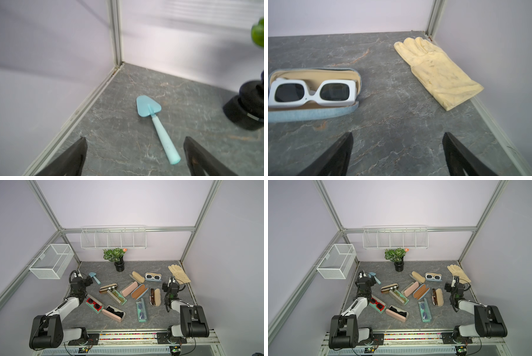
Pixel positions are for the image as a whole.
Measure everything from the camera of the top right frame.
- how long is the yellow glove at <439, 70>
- 9.8 inches.
